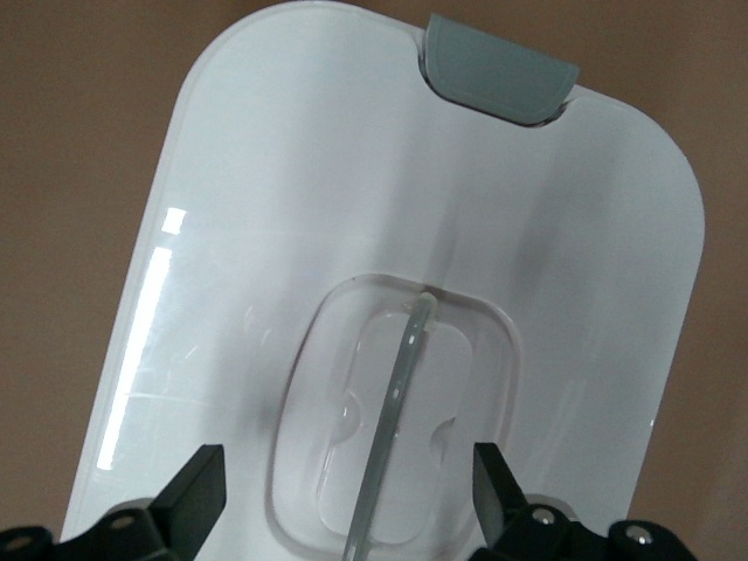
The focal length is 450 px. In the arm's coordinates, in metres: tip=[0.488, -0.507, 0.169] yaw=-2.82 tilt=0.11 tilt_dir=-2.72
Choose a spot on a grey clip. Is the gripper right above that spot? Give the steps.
Grey clip: pixel (479, 70)
Spot straight below the gripper: (346, 425)
Offset right in the picture ≈ 0.058 m
Offset up in the picture ≈ 0.147 m
Picture right, in the arm's axes = (cos(yaw), sin(yaw)) = (cos(-2.82), sin(-2.82)) = (-0.949, -0.316)
Picture up, in the arm's axes = (-sin(yaw), cos(yaw)) = (0.316, -0.949)
Move = offset right × picture right + offset up × picture up = 0.058 × (-0.949, -0.316) + 0.147 × (0.316, -0.949) = (-0.009, -0.158) m
New position = tip + move = (0.488, -0.507) + (-0.009, -0.158) = (0.479, -0.665) m
Distance to move = √((-0.009)² + (-0.158)²) = 0.158 m
Lined up (within 0.02 m)? 0.158 ≥ 0.02, so no
